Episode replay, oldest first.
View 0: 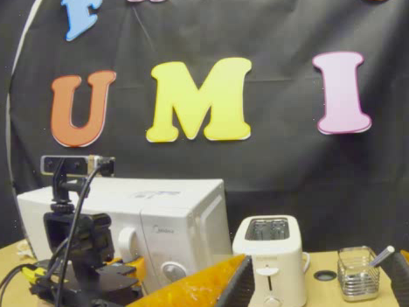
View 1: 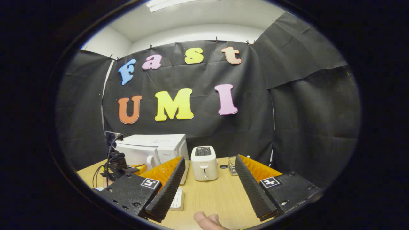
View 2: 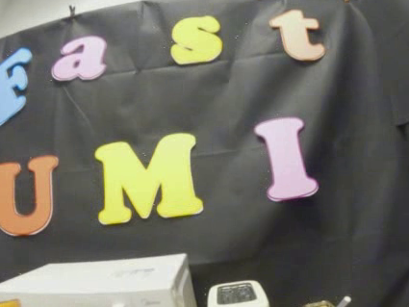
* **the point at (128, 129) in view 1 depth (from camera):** 787 mm
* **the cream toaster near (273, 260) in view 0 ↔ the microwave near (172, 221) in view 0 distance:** 184 mm
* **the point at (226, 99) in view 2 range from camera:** 1074 mm
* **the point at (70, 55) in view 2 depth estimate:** 1141 mm
